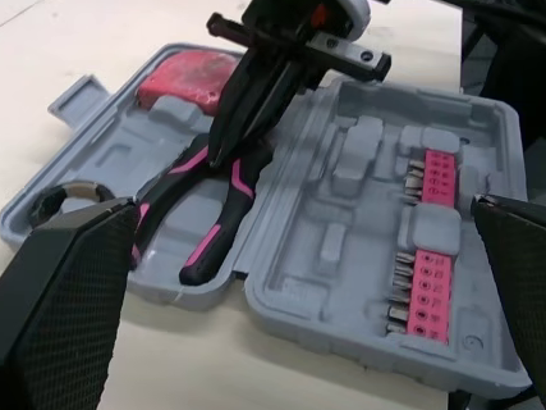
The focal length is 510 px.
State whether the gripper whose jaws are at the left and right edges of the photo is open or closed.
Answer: Wide open
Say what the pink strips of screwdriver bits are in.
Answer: The pink strips of bits are in the right half of an open grey plastic case.
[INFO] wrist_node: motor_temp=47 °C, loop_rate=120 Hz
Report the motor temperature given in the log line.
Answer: The motor temperature is 47 °C.
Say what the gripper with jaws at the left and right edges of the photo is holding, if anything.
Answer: That gripper isn't holding anything.
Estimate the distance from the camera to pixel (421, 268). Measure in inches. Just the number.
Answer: 9.0
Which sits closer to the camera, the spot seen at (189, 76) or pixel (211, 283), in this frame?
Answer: pixel (211, 283)
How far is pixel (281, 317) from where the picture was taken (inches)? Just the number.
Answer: 8.2
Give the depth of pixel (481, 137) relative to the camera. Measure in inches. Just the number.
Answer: 12.4
